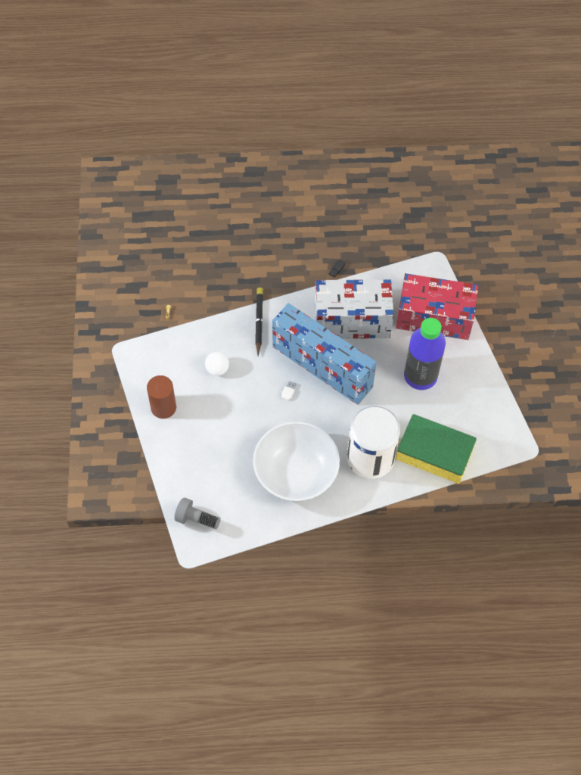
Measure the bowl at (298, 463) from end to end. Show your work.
True size ≈ 12.8 cm
Edges: (267, 431), (325, 490)
Size in pixels = √((325 − 267)² + (490 − 431)²) = 83 px
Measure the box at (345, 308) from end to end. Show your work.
True size ≈ 12.4 cm
Edges: (315, 309), (392, 308)
Size in pixels = √((392 − 315)² + (309 − 308)²) = 77 px
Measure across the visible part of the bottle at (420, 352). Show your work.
True size ≈ 5.3 cm
Edges: (408, 350), (442, 357)
Size in pixels = √((442 − 408)² + (357 − 350)²) = 35 px
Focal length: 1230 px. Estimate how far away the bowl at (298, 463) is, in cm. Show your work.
Depth = focal length × true size / size in pixels = 1230 × 12.8 / 83 = 189.7 cm
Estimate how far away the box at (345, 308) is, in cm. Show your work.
Depth = focal length × true size / size in pixels = 1230 × 12.4 / 77 = 198.1 cm
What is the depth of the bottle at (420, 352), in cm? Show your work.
Depth = focal length × true size / size in pixels = 1230 × 5.3 / 35 = 186.3 cm
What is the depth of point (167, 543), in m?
2.518
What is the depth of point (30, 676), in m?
2.387
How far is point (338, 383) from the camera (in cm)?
193.9
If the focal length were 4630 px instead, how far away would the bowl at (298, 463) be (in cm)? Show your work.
Depth = focal length × true size / size in pixels = 4630 × 12.8 / 83 = 714.0 cm
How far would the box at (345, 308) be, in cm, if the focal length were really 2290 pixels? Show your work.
Depth = focal length × true size / size in pixels = 2290 × 12.4 / 77 = 368.8 cm
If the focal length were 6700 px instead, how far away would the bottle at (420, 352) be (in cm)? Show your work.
Depth = focal length × true size / size in pixels = 6700 × 5.3 / 35 = 1014.6 cm
